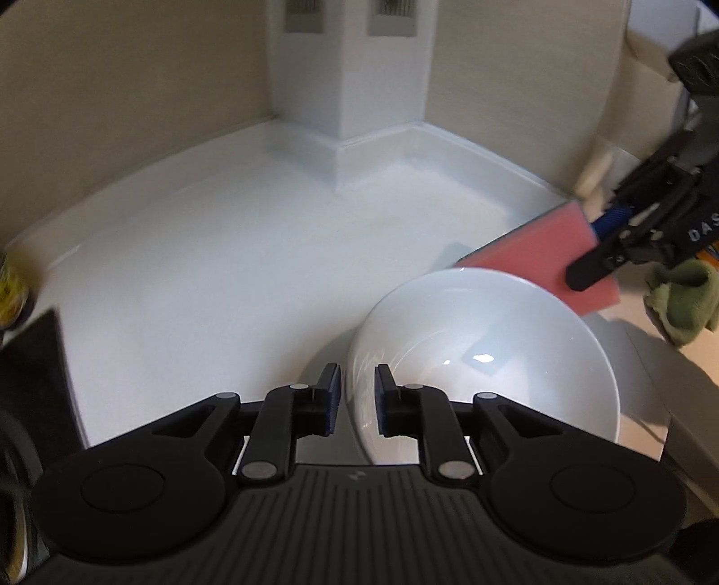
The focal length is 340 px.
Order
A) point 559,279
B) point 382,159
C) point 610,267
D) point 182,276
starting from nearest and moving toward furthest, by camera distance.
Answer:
point 610,267
point 559,279
point 182,276
point 382,159

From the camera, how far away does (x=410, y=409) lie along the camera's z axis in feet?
0.333

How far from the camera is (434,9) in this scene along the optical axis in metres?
0.275

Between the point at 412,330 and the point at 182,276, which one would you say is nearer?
the point at 412,330

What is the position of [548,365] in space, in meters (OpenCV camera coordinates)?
(0.116, 0.044, 0.181)

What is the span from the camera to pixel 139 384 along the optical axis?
202 mm

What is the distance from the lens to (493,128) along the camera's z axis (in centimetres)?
33.8

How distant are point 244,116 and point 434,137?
0.249 metres

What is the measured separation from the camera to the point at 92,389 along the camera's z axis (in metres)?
0.191

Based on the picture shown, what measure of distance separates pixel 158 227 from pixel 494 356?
351mm

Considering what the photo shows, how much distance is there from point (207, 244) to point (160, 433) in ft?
0.891

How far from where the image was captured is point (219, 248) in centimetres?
30.2

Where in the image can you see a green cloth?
(683, 302)

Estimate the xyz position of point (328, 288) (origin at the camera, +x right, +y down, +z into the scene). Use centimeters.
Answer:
(-2.6, -0.5, 27.6)

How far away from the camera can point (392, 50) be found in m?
0.291

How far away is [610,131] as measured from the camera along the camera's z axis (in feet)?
0.754

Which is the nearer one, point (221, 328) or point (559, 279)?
point (559, 279)

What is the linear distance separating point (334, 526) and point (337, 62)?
0.353m
